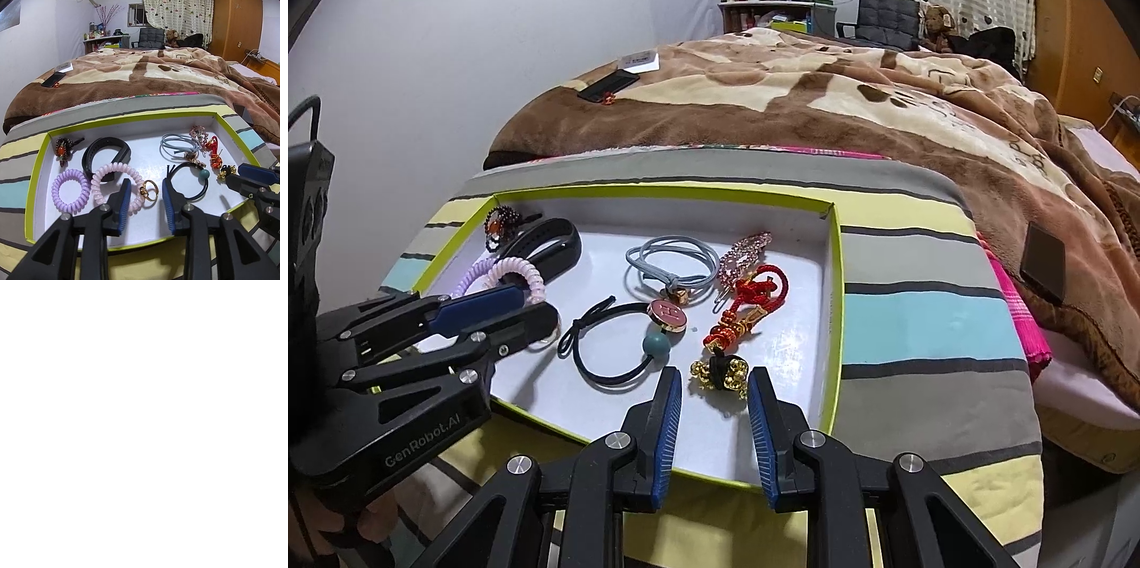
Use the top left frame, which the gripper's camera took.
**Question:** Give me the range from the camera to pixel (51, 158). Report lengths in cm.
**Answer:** 16.0

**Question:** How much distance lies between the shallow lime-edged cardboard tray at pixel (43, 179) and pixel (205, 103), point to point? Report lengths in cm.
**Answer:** 35.4

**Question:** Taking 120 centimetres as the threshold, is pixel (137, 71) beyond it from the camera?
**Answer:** no

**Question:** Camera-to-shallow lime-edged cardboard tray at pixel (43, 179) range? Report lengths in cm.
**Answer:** 12.9

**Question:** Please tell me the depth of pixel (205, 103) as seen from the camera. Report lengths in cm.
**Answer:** 29.0

